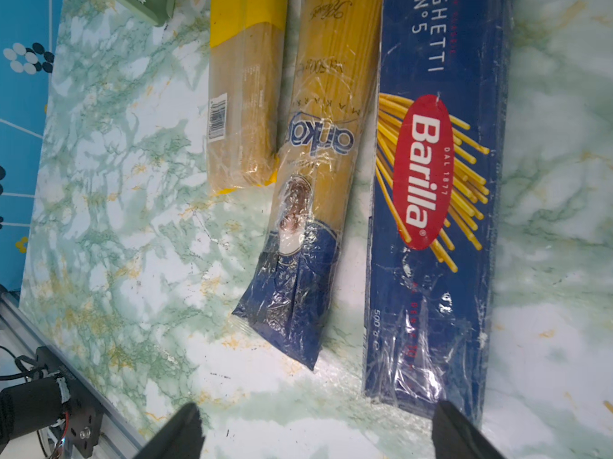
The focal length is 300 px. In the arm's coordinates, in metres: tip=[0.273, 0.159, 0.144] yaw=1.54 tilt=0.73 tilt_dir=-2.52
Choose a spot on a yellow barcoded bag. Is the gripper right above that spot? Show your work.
Yellow barcoded bag: pixel (242, 99)
Going straight down, the gripper lands at: (389, 350)
Gap right in the image ≈ -0.117 m
Gap up in the image ≈ 0.176 m
Image right, in the arm's axes = (cos(yaw), sin(yaw)) = (cos(1.54), sin(1.54)) = (0.031, 1.000)
Image up, in the arm's axes = (-sin(yaw), cos(yaw)) = (-1.000, 0.031)
Move = gap right · image right + gap up · image up = -0.117 · (0.031, 1.000) + 0.176 · (-1.000, 0.031) = (-0.180, -0.112) m
Target = tip + move = (0.273, 0.159) + (-0.180, -0.112) = (0.093, 0.047) m
Length of the move = √((-0.180)² + (-0.112)²) = 0.212 m
Lined up (within 0.02 m)? 0.212 ≥ 0.02, so no
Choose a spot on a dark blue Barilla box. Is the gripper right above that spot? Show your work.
Dark blue Barilla box: pixel (435, 216)
Going straight down, the gripper lands at: (389, 350)
Gap right in the image ≈ 0.028 m
Gap up in the image ≈ 0.071 m
Image right, in the arm's axes = (cos(yaw), sin(yaw)) = (cos(1.54), sin(1.54)) = (0.031, 1.000)
Image up, in the arm's axes = (-sin(yaw), cos(yaw)) = (-1.000, 0.031)
Move = gap right · image right + gap up · image up = 0.028 · (0.031, 1.000) + 0.071 · (-1.000, 0.031) = (-0.070, 0.030) m
Target = tip + move = (0.273, 0.159) + (-0.070, 0.030) = (0.203, 0.189) m
Length of the move = √((-0.070)² + 0.030²) = 0.076 m
Lined up (within 0.02 m)? 0.076 ≥ 0.02, so no
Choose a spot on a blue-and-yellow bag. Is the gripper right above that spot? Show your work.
Blue-and-yellow bag: pixel (317, 178)
Going straight down, the gripper lands at: (389, 350)
Gap right in the image ≈ -0.050 m
Gap up in the image ≈ 0.106 m
Image right, in the arm's axes = (cos(yaw), sin(yaw)) = (cos(1.54), sin(1.54)) = (0.031, 1.000)
Image up, in the arm's axes = (-sin(yaw), cos(yaw)) = (-1.000, 0.031)
Move = gap right · image right + gap up · image up = -0.050 · (0.031, 1.000) + 0.106 · (-1.000, 0.031) = (-0.108, -0.047) m
Target = tip + move = (0.273, 0.159) + (-0.108, -0.047) = (0.165, 0.112) m
Length of the move = √((-0.108)² + (-0.047)²) = 0.118 m
Lined up (within 0.02 m)? 0.118 ≥ 0.02, so no
